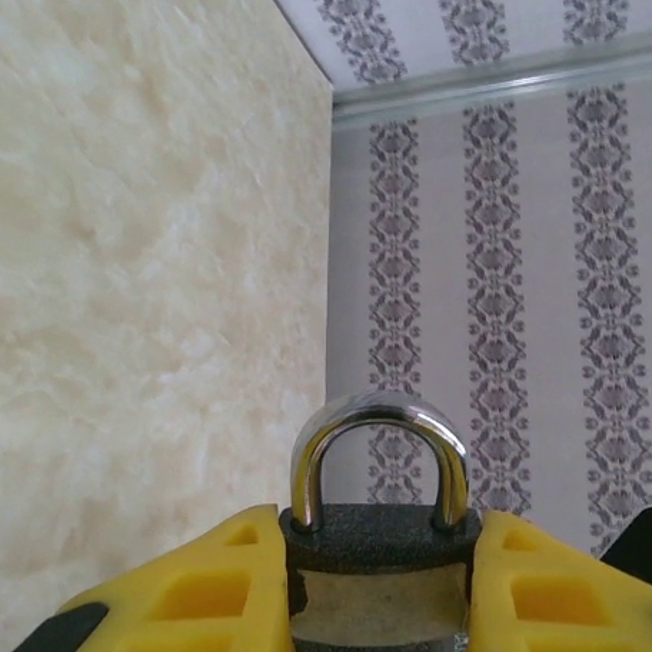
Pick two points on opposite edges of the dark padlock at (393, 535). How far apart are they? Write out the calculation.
Physical size ≈ 2.9 cm
Edge pixels: (285, 535), (478, 535)
Apparent size = 478 - 285 = 193 px
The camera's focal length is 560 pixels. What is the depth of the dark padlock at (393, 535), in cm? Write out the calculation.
Distance from the camera = focal length · physical size / apparent size = 560 · 2.9 / 193 = 8.4 cm
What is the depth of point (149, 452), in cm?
39.4
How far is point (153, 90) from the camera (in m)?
0.414
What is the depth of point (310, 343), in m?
0.665
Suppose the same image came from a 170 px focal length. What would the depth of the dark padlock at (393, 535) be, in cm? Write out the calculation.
Distance from the camera = focal length · physical size / apparent size = 170 · 2.9 / 193 = 2.6 cm
